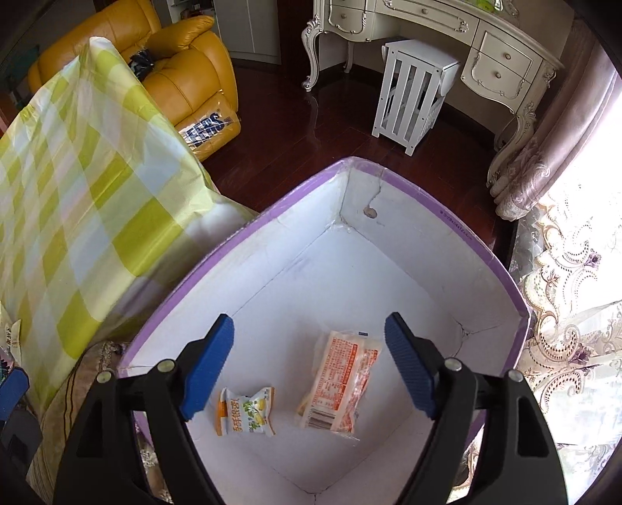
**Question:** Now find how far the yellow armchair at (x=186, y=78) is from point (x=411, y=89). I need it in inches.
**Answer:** 33.8 inches

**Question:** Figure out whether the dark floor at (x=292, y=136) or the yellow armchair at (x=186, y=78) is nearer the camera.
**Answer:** The yellow armchair

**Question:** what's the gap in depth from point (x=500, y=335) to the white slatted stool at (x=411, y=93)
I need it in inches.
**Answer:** 21.1 inches

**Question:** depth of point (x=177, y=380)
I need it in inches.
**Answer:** 2.5 inches

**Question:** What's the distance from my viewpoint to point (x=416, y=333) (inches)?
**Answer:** 10.0 inches

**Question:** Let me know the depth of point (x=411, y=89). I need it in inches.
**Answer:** 27.7 inches

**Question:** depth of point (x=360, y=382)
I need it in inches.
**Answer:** 7.6 inches

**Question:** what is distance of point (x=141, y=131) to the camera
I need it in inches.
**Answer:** 6.4 inches

